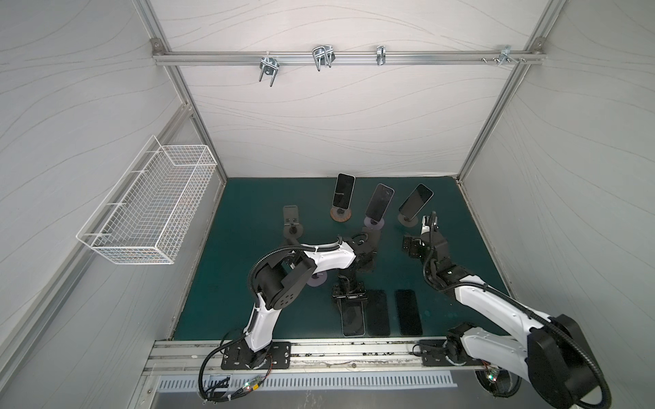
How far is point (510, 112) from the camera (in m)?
0.961
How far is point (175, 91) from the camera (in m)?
0.903
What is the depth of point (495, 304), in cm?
51.8
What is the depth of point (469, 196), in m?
1.244
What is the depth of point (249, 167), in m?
1.231
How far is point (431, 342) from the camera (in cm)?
76.9
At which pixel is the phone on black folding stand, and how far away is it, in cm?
(409, 320), 81.6 cm
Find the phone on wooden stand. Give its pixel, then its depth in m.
(347, 181), 1.008 m
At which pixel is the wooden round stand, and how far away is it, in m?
(339, 215), 1.101 m
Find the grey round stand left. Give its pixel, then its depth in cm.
(292, 230), 105.8 cm
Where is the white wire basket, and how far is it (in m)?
(146, 214), 0.701 m
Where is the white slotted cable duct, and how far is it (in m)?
(396, 380), 0.714 m
